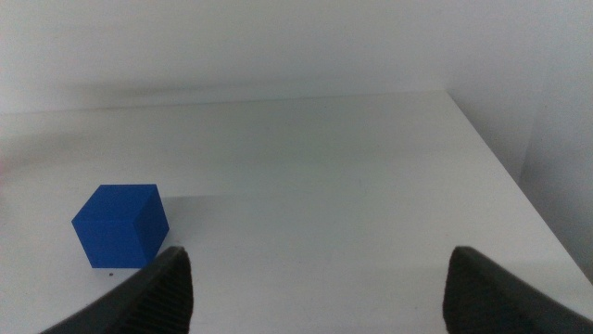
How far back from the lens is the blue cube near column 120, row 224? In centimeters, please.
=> approx. 31.5 centimeters
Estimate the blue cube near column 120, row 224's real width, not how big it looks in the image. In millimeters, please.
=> approx. 75 millimeters
